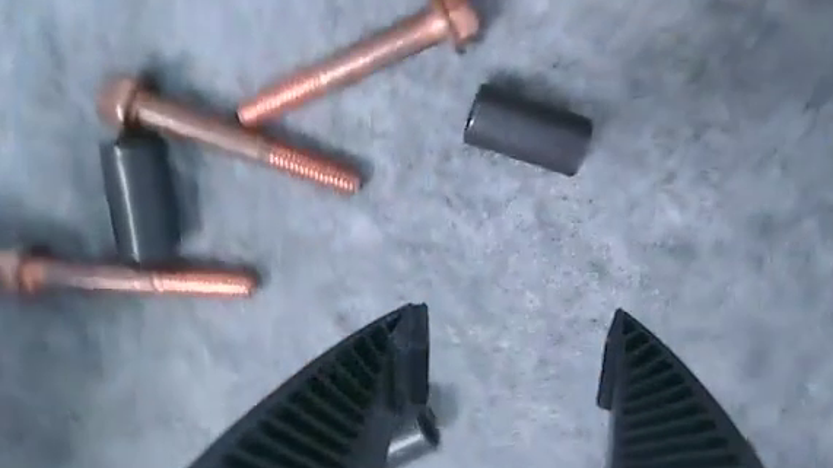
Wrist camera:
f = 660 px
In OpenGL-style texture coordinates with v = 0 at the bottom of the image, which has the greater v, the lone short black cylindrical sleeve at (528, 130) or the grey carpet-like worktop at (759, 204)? the lone short black cylindrical sleeve
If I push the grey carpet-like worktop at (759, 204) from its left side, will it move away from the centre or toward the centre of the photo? away from the centre
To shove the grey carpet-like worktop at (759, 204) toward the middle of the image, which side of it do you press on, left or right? right
